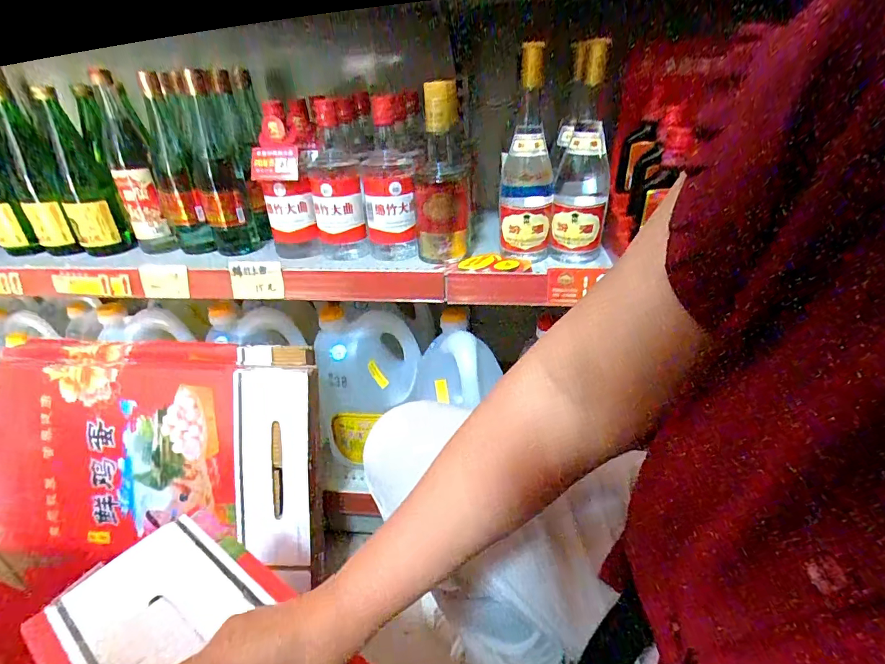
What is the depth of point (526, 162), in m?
0.564
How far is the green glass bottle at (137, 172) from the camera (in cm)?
69.0
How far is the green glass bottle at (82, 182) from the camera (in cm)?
68.7
